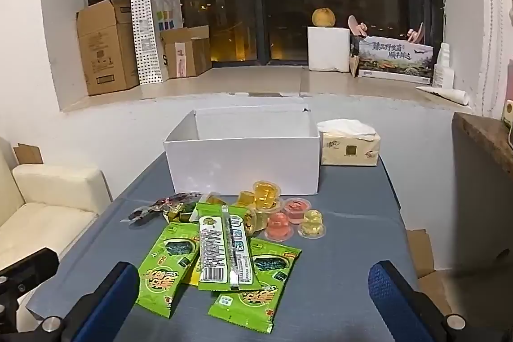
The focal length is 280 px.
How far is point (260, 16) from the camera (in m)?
1.066
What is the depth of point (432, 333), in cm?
6.1
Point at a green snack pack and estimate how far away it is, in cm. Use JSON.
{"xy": [175, 250], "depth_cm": 37.5}
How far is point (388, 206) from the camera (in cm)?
47.7
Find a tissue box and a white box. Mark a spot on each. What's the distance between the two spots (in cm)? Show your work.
Tissue box: at (340, 151), depth ≈ 59.3 cm
White box: at (220, 151), depth ≈ 49.0 cm
Difference across the image ≈ 25.4 cm
Depth difference = 59.3 − 49.0 = 10.3 cm
Distance = √(difference across the image² + depth difference²) = √(25.4² + 10.3²) = 27.4 cm
